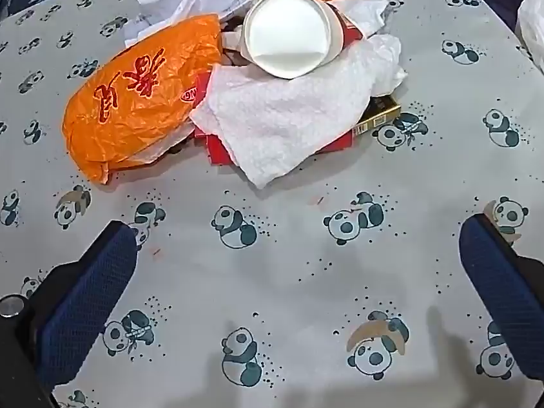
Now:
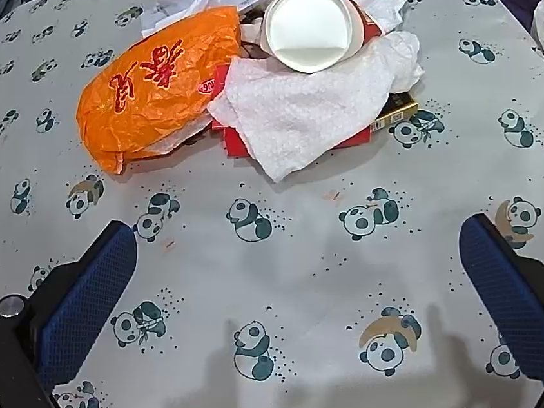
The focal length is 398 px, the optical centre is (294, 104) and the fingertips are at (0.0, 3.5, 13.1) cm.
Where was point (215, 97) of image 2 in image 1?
[197, 104]
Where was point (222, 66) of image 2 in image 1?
[204, 74]
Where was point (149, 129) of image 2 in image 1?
[133, 138]
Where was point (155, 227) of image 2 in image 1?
[142, 236]
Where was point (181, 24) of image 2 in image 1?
[163, 33]
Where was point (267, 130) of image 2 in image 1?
[249, 137]
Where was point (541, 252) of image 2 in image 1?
[536, 251]
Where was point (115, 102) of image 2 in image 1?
[99, 112]
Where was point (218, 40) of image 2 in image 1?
[199, 48]
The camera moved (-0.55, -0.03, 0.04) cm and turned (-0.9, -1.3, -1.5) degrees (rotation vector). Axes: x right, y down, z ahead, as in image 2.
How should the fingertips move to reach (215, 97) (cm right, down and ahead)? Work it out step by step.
Same point in image 1: (197, 104)
Lens distortion: small
With the camera's turn undone = (197, 104) rotated by (0.9, 1.3, 1.5) degrees = (207, 95)
Shift in x = 207 - 215 = -8 px, too small to triangulate
Depth by eye ≈ 24.8 cm
Right of the camera = (x - centre x) * depth / focal length = (215 - 294) * 24.8 / 398 = -4.9 cm
Down from the camera = (y - centre y) * depth / focal length = (97 - 104) * 24.8 / 398 = -0.4 cm
Offset = (right, down, depth) - fingertips = (-4.9, -0.4, 24.8) - (0.0, 3.5, 13.1) = (-4.9, -3.9, 11.7) cm
Would closing now pinch that exact spot? no
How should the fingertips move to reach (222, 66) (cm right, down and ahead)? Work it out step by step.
Same point in image 1: (204, 74)
Lens distortion: small
With the camera's turn undone = (204, 74) rotated by (0.9, 1.3, 1.5) degrees = (214, 66)
Shift in x = 214 - 222 = -8 px, too small to triangulate
Depth by eye ≈ 25.7 cm
Right of the camera = (x - centre x) * depth / focal length = (222 - 294) * 25.7 / 398 = -4.6 cm
Down from the camera = (y - centre y) * depth / focal length = (66 - 104) * 25.7 / 398 = -2.5 cm
Offset = (right, down, depth) - fingertips = (-4.6, -2.5, 25.7) - (0.0, 3.5, 13.1) = (-4.6, -6.0, 12.6) cm
Would closing now pinch that exact spot? no
